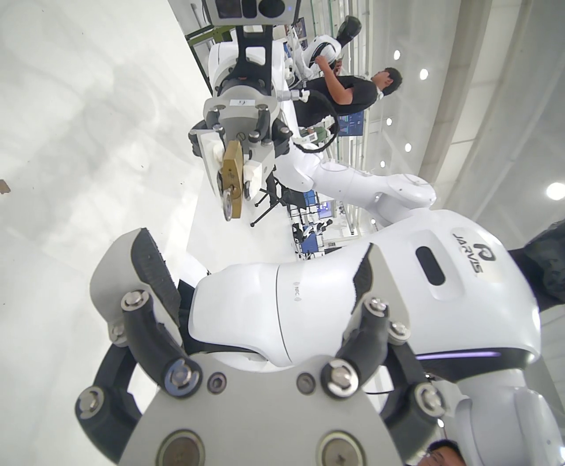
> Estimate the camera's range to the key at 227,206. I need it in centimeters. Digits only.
14
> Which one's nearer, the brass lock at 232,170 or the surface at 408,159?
brass lock at 232,170
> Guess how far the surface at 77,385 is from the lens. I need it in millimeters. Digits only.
178
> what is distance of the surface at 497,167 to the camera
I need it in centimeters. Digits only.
272
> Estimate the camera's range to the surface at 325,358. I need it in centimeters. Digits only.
6
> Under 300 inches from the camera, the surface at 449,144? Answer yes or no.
yes
